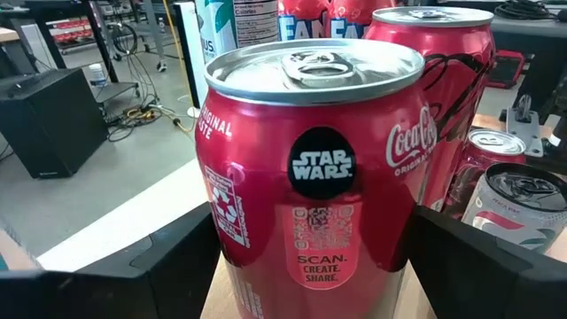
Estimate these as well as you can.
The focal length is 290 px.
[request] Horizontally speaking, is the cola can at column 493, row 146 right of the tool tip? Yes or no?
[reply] Yes.
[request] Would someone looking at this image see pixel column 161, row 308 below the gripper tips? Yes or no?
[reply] Yes.
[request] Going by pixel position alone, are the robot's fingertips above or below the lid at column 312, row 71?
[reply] Below.
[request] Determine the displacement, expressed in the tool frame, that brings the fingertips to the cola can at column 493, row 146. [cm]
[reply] Right: 21.2 cm, down: 3.4 cm and forward: 19.8 cm.
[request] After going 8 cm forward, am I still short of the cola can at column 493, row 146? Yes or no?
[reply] Yes.
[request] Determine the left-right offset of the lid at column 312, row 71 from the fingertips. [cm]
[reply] Left: 0.4 cm.
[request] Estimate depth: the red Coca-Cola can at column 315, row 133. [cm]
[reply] 5.7 cm.
